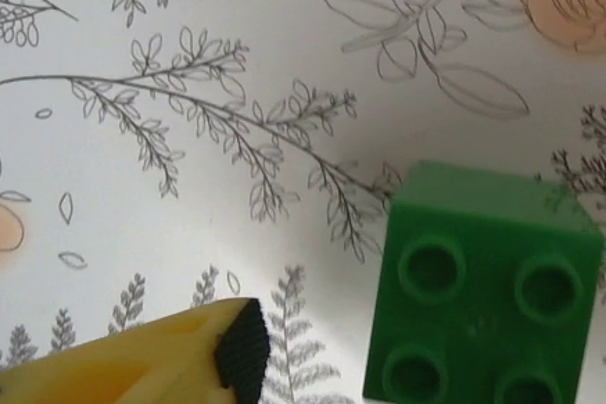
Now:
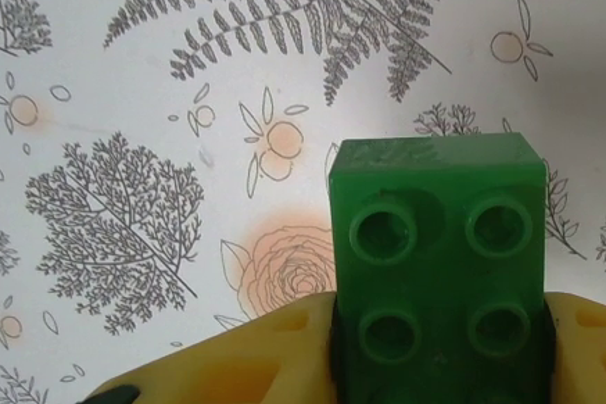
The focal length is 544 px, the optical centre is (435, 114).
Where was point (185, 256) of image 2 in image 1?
out of view
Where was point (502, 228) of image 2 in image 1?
moved
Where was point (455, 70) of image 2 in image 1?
out of view
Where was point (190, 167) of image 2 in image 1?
out of view
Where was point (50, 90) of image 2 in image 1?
out of view
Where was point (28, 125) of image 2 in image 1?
out of view
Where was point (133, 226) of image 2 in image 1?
out of view
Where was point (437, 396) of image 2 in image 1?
moved
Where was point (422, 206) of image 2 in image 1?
moved
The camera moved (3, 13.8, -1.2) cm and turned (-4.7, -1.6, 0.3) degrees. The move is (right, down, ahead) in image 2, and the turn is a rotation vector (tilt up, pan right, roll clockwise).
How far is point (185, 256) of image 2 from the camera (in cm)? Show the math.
In image 1: out of view, so can't triangulate
Depth ≈ 16.2 cm
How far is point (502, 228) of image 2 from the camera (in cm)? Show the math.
In image 1: it moved, so can't triangulate
Depth ≈ 7.9 cm
